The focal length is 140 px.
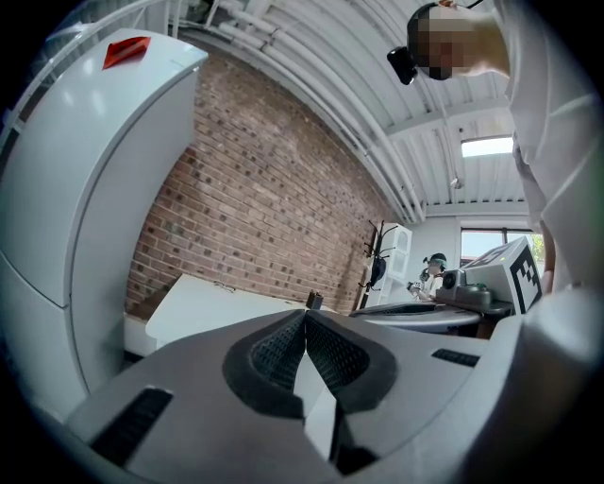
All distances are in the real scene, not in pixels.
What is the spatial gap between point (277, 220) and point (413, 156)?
2227 millimetres

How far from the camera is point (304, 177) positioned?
117.7cm

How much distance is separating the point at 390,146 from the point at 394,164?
42.9 centimetres

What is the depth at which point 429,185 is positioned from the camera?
81.12 inches

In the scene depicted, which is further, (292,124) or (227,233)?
(292,124)

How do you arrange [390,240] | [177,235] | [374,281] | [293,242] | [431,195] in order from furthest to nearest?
[431,195] → [390,240] → [374,281] → [293,242] → [177,235]

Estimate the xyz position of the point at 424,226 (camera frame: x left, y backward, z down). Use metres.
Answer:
(-2.501, -2.461, -0.290)

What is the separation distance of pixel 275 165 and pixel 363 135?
3.681 ft

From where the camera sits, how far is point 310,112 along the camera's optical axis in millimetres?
1189

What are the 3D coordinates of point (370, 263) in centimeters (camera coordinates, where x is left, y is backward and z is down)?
(-66.3, -134.9, 23.1)

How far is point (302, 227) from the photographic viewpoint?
1.189 meters

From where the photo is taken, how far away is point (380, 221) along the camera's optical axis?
6.758 ft

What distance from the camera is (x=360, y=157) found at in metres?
1.665

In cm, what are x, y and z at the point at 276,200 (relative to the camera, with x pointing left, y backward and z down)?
(20.5, -104.0, -29.7)

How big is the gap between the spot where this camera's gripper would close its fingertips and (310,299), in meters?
1.098

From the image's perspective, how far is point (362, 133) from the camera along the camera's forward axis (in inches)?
51.29

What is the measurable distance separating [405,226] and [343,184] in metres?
2.168

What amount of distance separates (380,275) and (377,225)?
0.965m

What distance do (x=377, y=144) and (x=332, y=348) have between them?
2.033 metres

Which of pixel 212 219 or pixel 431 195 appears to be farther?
pixel 431 195

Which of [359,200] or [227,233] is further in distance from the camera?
[359,200]

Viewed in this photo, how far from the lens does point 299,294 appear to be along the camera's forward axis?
120.6cm

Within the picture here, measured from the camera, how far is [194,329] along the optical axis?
13.02 inches

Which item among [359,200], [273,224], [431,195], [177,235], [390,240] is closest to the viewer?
[177,235]

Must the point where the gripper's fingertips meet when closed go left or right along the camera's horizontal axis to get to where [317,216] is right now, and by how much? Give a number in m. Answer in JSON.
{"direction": "right", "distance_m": 0.113}

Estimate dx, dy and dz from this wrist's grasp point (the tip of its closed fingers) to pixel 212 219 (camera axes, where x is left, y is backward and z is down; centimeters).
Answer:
(57.2, -67.8, -18.0)

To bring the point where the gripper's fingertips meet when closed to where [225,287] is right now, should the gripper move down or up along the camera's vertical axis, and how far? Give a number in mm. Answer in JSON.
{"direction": "down", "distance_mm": 242}
